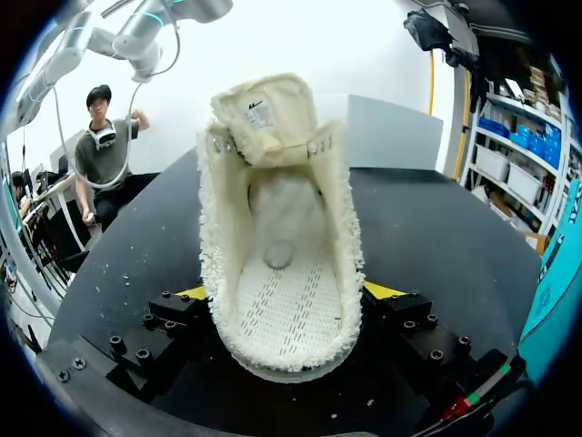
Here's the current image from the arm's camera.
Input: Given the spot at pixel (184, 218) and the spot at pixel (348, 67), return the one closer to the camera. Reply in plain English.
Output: The spot at pixel (184, 218) is closer.
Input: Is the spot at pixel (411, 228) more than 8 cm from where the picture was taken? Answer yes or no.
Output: yes
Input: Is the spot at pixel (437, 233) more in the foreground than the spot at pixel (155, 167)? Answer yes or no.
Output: yes
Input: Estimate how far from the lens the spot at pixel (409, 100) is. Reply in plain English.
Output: Estimated at 128.4 cm.
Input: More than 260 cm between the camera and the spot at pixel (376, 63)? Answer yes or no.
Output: no
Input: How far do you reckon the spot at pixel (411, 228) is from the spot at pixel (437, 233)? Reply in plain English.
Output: 3.7 cm or so.
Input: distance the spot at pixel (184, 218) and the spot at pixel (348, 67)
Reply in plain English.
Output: My estimate is 167.8 cm.
